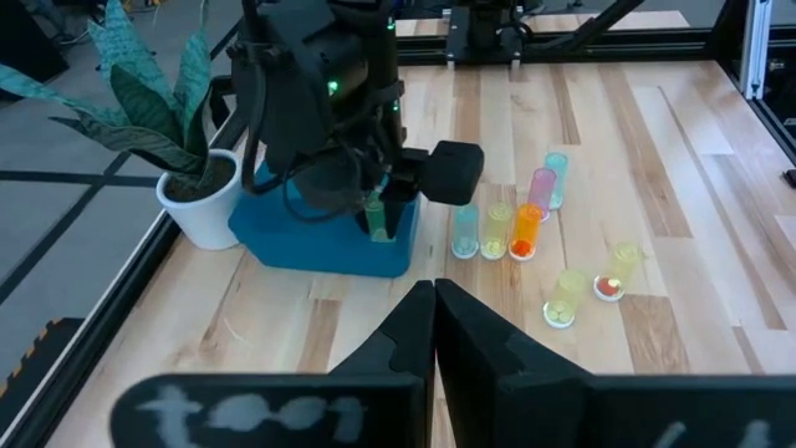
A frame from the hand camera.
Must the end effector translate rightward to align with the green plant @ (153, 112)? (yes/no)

no

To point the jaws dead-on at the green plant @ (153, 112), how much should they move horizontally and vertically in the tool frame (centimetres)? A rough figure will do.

It's 24 centimetres to the left and 3 centimetres up.

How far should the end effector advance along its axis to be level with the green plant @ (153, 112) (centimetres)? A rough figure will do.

28 centimetres or so.

